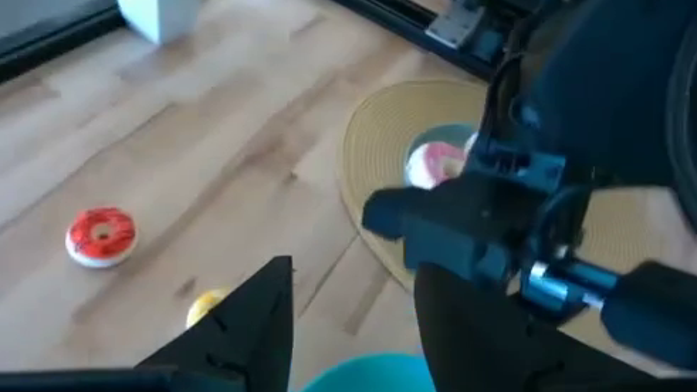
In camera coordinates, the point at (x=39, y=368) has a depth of 12 inches.
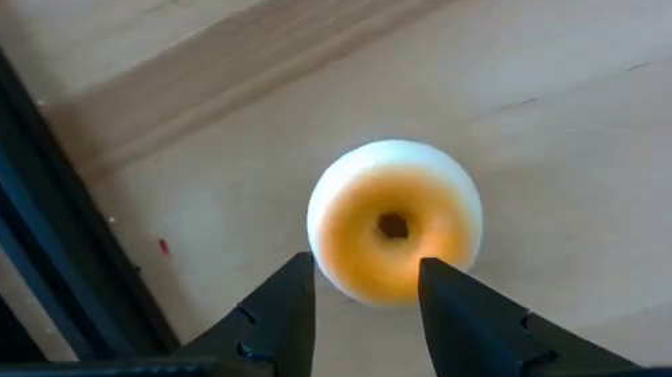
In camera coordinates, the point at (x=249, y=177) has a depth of 6 inches.
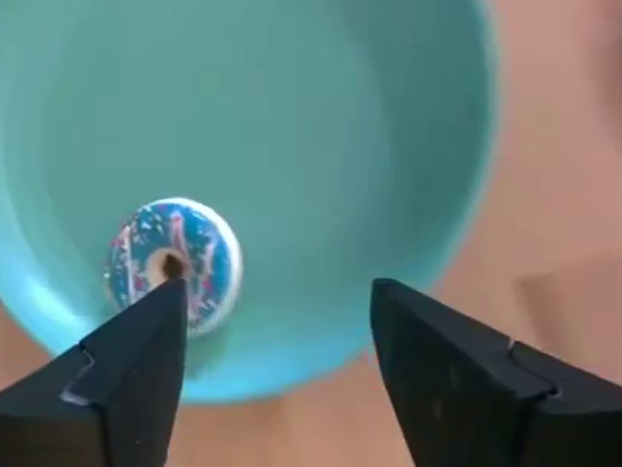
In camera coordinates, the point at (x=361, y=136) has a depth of 7 inches.
